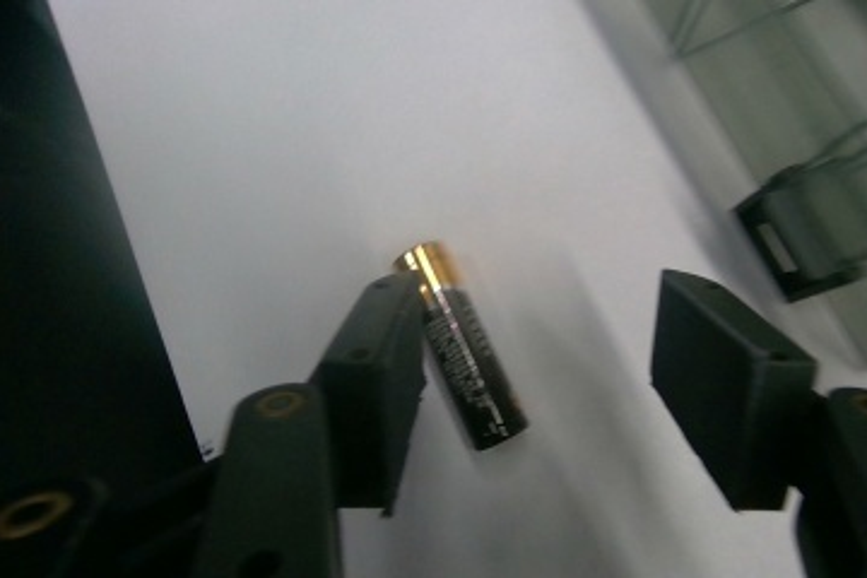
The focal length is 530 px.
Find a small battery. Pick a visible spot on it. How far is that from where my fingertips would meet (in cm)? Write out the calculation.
Where the fingertips would meet: at (531, 319), depth ≈ 11.2 cm
Small battery: at (492, 417), depth ≈ 12.0 cm
Ahead = object depth − fingertip depth = 12.0 − 11.2 = 0.8 cm
Right of the fingertips ≈ -0.8 cm
Down from the fingertips ≈ 2.3 cm
Total distance = √(ahead² + right² + down²) = √(0.8² + (-0.8)² + 2.3²) = 2.6 cm
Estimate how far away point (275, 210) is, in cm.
14.0
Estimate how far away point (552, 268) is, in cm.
13.5
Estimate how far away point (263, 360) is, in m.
0.13
